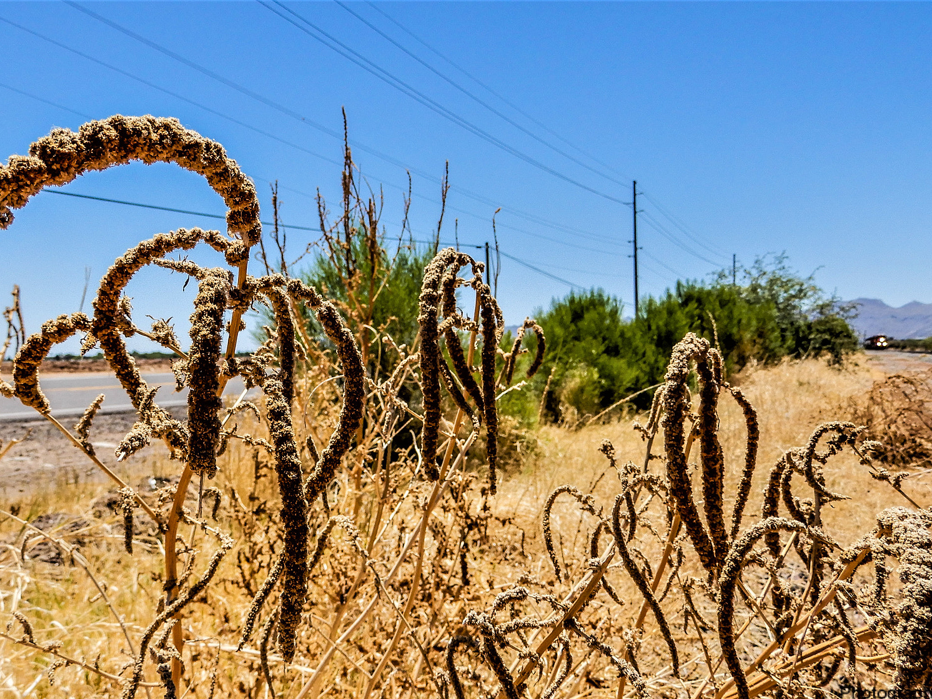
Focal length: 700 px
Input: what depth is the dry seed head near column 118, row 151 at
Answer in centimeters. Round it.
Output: Roughly 41 cm.
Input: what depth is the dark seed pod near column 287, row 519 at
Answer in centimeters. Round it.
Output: Roughly 41 cm.
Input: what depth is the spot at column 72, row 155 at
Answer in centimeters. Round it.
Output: Roughly 39 cm.
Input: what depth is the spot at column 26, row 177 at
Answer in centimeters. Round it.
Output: Roughly 38 cm.
